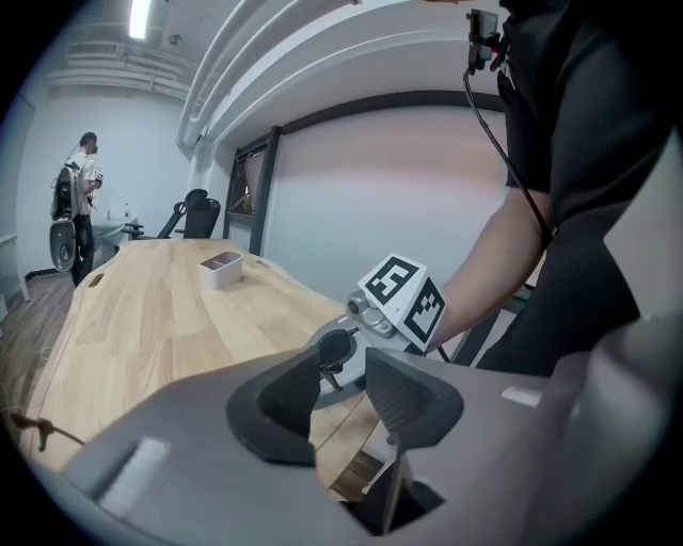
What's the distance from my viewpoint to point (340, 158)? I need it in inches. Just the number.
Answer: 36.2
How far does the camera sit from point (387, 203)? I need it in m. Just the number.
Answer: 0.789
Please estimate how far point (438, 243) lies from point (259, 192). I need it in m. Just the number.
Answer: 1.472
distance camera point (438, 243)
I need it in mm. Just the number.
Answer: 675
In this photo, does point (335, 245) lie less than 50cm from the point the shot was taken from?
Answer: No
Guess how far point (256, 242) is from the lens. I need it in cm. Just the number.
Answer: 143.8
